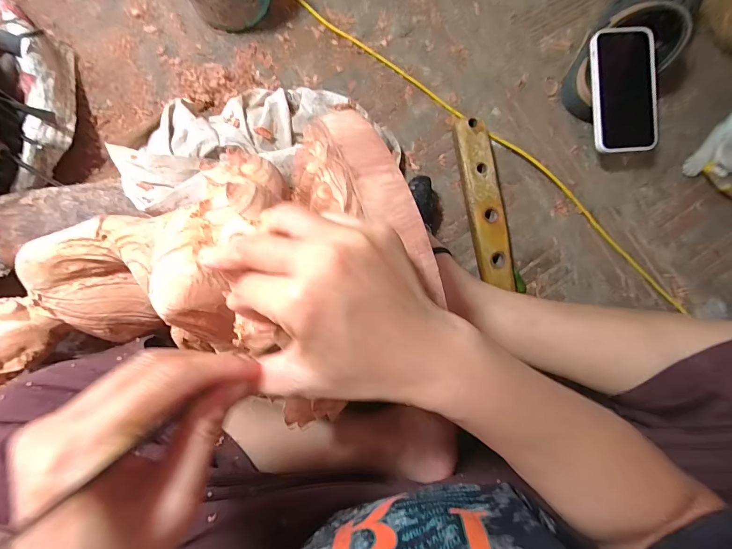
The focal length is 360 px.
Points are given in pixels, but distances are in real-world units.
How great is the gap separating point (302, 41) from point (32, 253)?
0.403m

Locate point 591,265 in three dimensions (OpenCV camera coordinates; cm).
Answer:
(30.8, -1.2, 49.2)

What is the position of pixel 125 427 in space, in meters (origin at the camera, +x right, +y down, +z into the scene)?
(-0.088, 0.056, 0.131)

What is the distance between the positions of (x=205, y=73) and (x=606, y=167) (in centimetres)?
55.4

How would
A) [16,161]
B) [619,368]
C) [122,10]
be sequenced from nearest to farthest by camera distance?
[619,368] → [16,161] → [122,10]

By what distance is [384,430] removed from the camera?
0.375 meters

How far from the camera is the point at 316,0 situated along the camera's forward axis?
0.489m

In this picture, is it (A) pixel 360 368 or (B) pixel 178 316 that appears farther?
(B) pixel 178 316

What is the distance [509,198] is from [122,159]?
0.449m

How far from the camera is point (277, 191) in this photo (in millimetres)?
260

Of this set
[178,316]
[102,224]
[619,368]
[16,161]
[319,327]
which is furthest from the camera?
[16,161]

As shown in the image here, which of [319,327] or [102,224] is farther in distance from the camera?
[102,224]

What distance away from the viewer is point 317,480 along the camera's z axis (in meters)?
0.354

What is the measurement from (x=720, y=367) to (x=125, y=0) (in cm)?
75.5

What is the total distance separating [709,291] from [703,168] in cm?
16.8

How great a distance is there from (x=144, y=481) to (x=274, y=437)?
20.9 centimetres

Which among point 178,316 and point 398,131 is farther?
point 398,131

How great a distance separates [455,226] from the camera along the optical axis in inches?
18.92

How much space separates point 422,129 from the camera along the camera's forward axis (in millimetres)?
491

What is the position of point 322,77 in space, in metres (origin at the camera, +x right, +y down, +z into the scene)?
(-0.059, -0.265, 0.485)

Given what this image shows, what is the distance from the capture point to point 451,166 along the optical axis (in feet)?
1.596

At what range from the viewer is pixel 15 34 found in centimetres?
38.3

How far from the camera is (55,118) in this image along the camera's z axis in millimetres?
389
